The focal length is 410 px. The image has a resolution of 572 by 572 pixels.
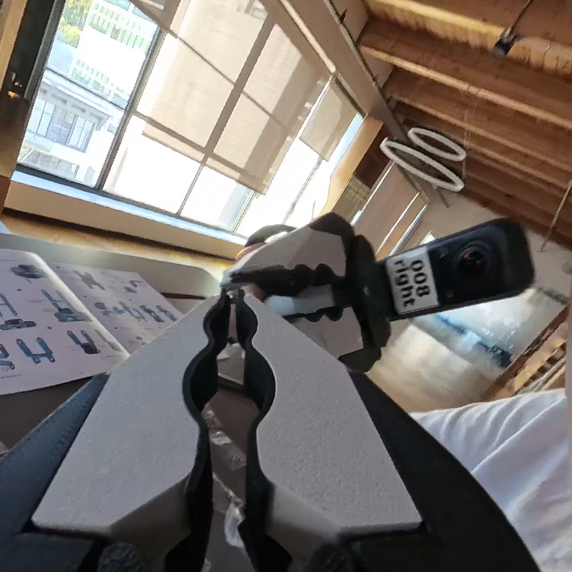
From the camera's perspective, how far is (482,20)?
149.90 inches

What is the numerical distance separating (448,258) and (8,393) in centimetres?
40.3

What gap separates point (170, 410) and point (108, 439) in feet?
0.044

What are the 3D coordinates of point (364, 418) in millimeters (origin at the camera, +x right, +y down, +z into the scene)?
(15, 28, 83)

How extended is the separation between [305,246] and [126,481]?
151 mm

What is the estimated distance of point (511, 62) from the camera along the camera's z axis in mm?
4806

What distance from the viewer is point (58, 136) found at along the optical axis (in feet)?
11.752

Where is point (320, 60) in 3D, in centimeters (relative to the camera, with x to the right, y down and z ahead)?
(34.2, -267.2, 543.2)

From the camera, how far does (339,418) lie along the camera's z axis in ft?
0.271

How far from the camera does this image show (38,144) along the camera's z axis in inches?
136.90

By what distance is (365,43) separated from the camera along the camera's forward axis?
553.7 cm

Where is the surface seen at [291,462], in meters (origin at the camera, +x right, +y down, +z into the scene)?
(0.000, 0.033, 0.071)

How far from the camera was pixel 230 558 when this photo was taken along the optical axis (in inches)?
13.49

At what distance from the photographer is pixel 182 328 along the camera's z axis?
108 mm

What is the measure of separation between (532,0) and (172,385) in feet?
14.939

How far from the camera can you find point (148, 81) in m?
3.988
